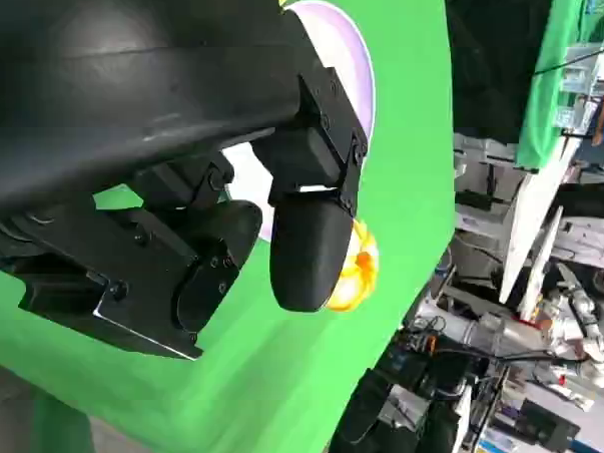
Distance of the spot at column 493, row 334 from the lens? 2.59 m.
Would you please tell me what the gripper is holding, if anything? The gripper doesn't appear to be holding anything.
Quick one: depth of the plate seen at column 353, row 52? 0.35 m.
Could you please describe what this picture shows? A black robotic gripper reaches over a green-covered surface with a pale lilac plate and an orange-yellow object on it, while a cluttered workspace is visible in the background.
Compute the depth of the point seen at column 355, row 275 in camera coordinates. 0.42 m.
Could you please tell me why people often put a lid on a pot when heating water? A lid traps heat and steam, so the water boils faster and uses less energy.
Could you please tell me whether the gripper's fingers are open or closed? The gripper's fingers are open, with a gap between them.
Please tell me the depth of the spot at column 415, row 6 as seen from the camera. 0.45 m.
